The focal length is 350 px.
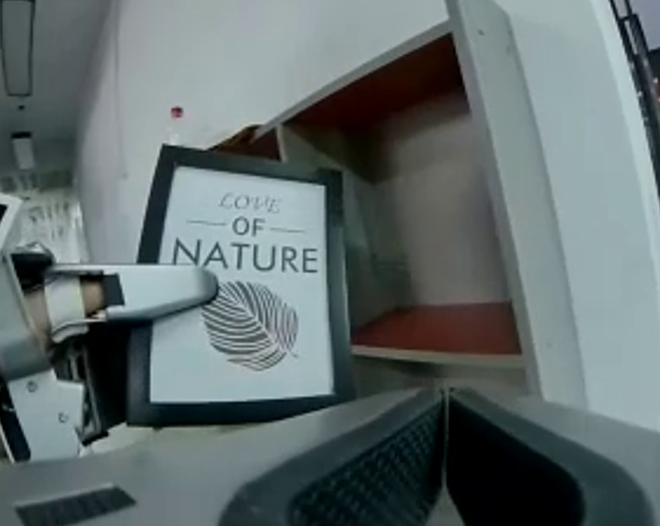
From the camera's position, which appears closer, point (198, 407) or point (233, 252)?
point (198, 407)

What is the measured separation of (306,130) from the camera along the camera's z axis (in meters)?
0.443

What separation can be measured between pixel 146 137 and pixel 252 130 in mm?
1044

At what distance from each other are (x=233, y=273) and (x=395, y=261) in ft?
0.940

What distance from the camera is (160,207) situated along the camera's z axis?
0.269m

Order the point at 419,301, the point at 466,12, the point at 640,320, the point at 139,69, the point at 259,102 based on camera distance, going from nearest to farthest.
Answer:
the point at 466,12
the point at 640,320
the point at 419,301
the point at 259,102
the point at 139,69

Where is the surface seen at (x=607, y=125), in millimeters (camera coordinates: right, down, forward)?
(260, -131, 252)

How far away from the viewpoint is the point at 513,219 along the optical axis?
0.236m

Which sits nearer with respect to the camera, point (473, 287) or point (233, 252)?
point (233, 252)

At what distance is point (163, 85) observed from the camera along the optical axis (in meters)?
1.091

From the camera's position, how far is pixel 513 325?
0.316 meters

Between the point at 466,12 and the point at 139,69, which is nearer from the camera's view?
the point at 466,12

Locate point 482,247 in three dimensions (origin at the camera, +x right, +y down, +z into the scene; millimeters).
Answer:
(179, -16, 393)

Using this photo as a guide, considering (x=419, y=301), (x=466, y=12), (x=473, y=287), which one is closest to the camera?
(x=466, y=12)

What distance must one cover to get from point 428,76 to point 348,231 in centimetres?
22.9

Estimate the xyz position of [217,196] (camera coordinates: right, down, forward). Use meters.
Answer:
(-0.089, -0.051, 0.282)

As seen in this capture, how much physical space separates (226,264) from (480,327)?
24.5 centimetres

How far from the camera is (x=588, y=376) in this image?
0.326 meters

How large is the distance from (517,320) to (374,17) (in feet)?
1.450

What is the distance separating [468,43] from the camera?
0.725 feet

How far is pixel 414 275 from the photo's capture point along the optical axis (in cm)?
48.5

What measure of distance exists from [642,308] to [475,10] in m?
0.337

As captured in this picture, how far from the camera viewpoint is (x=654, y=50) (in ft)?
5.695
